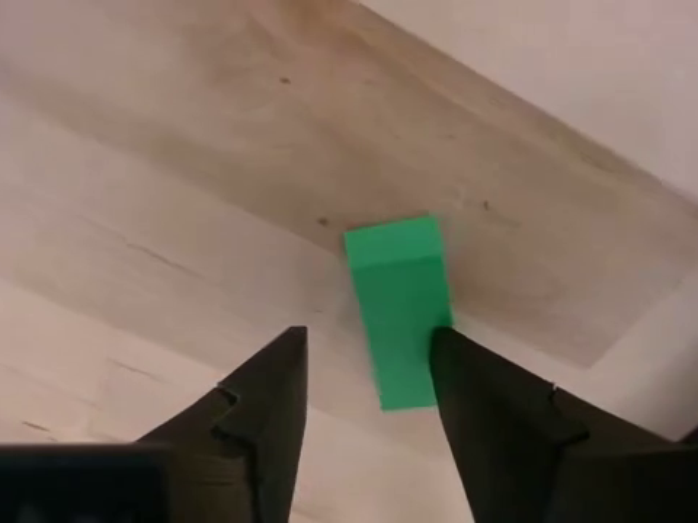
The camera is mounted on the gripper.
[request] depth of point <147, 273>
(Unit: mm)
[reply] Maybe 100 millimeters.
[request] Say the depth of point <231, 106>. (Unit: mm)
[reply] It's roughly 84 millimeters from the lens.
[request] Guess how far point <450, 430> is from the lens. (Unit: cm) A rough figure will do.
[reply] Somewhere near 10 centimeters.
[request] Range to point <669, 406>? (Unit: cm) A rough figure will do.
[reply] Point <669, 406> sits about 11 centimeters away.
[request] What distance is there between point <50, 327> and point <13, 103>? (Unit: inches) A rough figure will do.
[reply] It's about 2 inches.
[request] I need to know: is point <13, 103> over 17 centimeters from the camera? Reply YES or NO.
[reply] NO.
